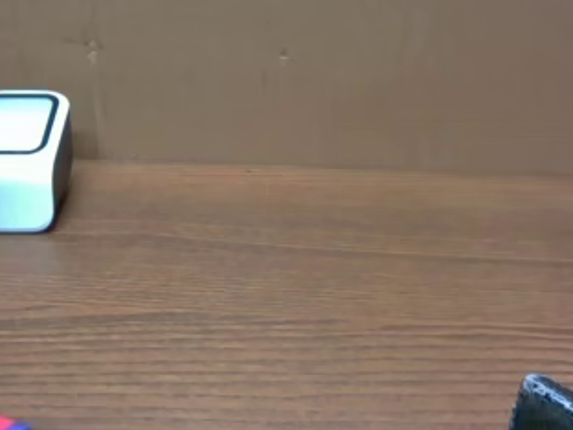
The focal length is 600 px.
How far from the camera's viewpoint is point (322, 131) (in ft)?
2.064

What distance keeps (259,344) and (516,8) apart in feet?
1.332

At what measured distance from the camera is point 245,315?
41.5cm

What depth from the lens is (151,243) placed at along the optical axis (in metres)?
0.489

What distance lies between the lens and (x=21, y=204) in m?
0.473

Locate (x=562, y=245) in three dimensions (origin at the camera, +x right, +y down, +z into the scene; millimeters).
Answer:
(231, 25, 533)

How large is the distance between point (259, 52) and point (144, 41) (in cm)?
11.6

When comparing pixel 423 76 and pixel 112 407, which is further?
pixel 423 76

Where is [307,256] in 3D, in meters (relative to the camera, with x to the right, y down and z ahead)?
(0.015, 0.033, 0.489)

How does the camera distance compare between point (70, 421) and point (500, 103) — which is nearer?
point (70, 421)

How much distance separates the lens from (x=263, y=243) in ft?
1.645

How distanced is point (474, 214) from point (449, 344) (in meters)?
0.201

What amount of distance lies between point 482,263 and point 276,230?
0.168 meters

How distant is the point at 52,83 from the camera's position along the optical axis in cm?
59.5

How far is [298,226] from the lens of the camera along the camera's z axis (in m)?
0.531

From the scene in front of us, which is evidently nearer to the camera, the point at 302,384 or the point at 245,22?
the point at 302,384

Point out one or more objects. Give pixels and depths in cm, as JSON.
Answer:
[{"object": "scanner", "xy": [10, 138], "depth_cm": 48.5}]

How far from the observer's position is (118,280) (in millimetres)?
440
